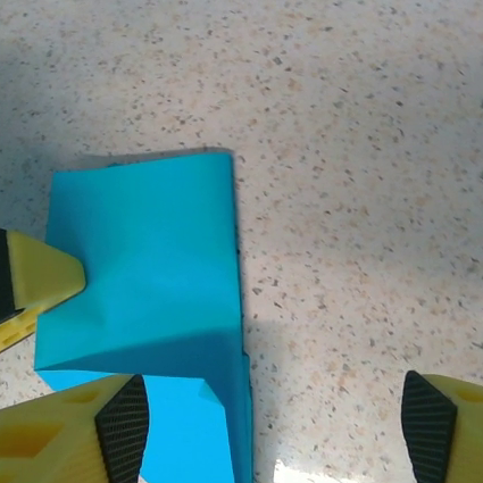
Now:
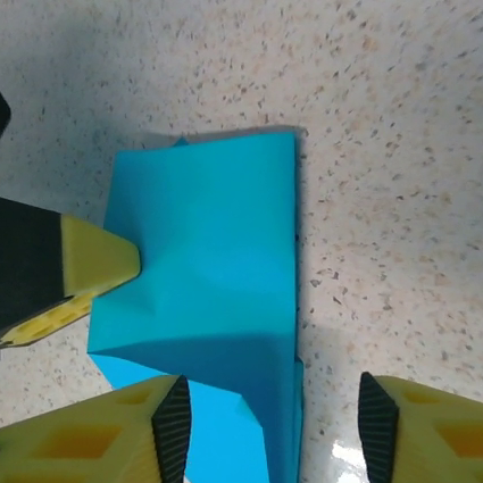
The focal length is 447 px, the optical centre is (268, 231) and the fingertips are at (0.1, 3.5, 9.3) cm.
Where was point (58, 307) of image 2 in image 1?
[7, 322]
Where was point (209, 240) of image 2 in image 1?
[156, 258]
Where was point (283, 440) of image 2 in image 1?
[238, 433]
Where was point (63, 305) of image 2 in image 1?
[11, 320]
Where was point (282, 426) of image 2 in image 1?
[237, 419]
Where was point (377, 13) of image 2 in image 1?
[300, 60]
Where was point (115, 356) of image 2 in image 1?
[65, 369]
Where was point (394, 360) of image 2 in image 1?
[331, 351]
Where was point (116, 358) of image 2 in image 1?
[67, 370]
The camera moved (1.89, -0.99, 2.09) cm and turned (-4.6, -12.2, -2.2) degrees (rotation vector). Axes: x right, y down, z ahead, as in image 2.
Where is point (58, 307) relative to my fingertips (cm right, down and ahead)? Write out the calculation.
In image 1: (7, 322)
Lens distortion: small
Without the rotation = (7, 322) rotated by (4.6, 12.2, 2.2) degrees = (122, 271)
Disparity in x = 122 - 58 = 64 px
Pixels from centre = 122 - 268 = -146 px
Depth = (focal length · move right - pixels from centre · move ahead) / disparity = (447 · 1.89 - (-146) · 2.09) / 64 = (844.83 - (-305.14)) / 64 = 1149.97 / 64 = 18.0 cm
Right of the camera = (x - centre x) · depth / focal length = (58 - 268) · 18.0 / 447 = -8.5 cm
Down from the camera = (y - centre y) · depth / focal length = (307 - 231) · 18.0 / 447 = 3.1 cm
From the fingertips = (right, down, depth) - fingertips = (-8.5, 3.1, 18.0) - (0.1, 3.5, 9.3) = (-8.6, -0.4, 8.7) cm
Between the fingers? no
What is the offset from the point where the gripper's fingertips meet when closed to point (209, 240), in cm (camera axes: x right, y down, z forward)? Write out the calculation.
In image 1: (156, 258)
Lens distortion: small
Without the rotation = (156, 258) rotated by (4.6, 12.2, 2.2) degrees = (253, 219)
Disparity in x = 253 - 209 = 44 px
Pixels from centre = 253 - 268 = -15 px
Depth = (focal length · move right - pixels from centre · move ahead) / disparity = (447 · 1.89 - (-15) · 2.09) / 44 = (844.83 - (-31.35)) / 44 = 876.18 / 44 = 19.9 cm
Right of the camera = (x - centre x) · depth / focal length = (209 - 268) · 19.9 / 447 = -2.6 cm
Down from the camera = (y - centre y) · depth / focal length = (240 - 231) · 19.9 / 447 = 0.4 cm
From the fingertips = (right, down, depth) - fingertips = (-2.6, 0.4, 19.9) - (0.1, 3.5, 9.3) = (-2.7, -3.1, 10.6) cm
Between the fingers? no
